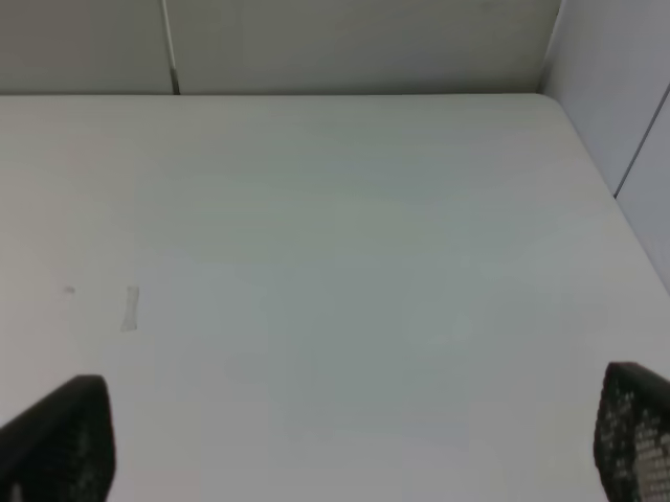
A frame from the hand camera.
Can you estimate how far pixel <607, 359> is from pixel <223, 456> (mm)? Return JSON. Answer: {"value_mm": 275}
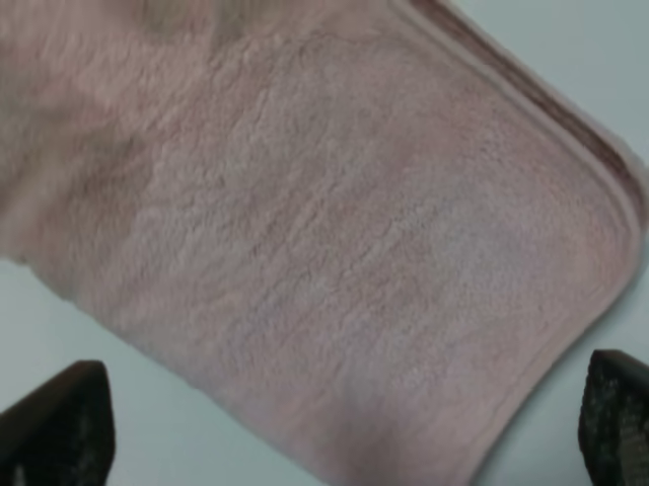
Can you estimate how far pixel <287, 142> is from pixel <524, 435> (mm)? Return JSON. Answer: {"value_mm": 161}
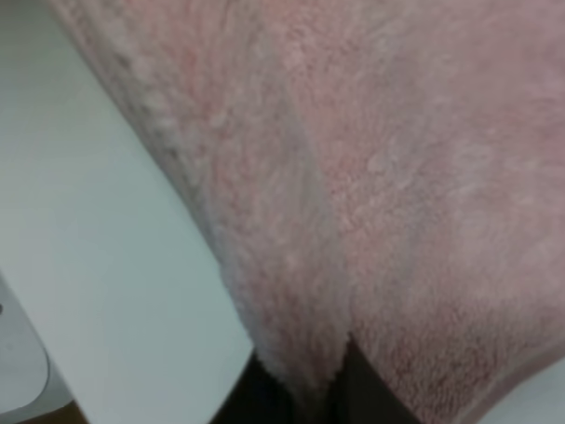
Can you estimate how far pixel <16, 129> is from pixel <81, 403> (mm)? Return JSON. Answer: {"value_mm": 106}
